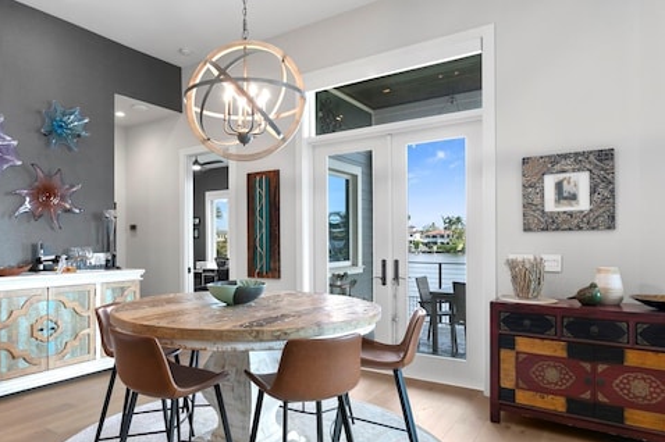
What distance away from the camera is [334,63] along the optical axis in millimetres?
4358

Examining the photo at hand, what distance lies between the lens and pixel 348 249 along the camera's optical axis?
169 inches

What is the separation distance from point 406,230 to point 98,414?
2858 mm

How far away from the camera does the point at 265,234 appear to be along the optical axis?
4.65 m

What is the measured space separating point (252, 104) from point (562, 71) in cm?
231

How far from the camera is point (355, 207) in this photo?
427 centimetres

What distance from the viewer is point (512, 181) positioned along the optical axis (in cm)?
346

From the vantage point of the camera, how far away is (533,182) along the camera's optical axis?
11.0ft

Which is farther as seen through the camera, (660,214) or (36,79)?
(36,79)

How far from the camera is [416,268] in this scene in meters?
3.96

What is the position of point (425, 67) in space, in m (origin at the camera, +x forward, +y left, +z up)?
(4.01, -0.79, 1.33)

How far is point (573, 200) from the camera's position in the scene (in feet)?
10.6

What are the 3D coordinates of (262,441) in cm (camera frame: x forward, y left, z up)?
(224, 37, -116)

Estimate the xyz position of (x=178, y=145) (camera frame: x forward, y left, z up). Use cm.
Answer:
(545, 195, 96)

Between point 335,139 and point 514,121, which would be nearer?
point 514,121

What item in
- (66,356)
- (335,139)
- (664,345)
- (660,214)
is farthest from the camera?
(335,139)

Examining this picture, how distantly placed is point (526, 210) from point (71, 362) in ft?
12.9

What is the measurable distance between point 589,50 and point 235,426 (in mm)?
3336

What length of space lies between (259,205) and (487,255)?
92.4 inches

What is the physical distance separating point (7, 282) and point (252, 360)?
7.82 feet

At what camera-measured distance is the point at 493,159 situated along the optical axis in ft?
11.6

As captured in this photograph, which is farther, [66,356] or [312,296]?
[66,356]

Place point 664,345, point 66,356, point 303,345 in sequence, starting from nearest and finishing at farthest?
point 303,345, point 664,345, point 66,356
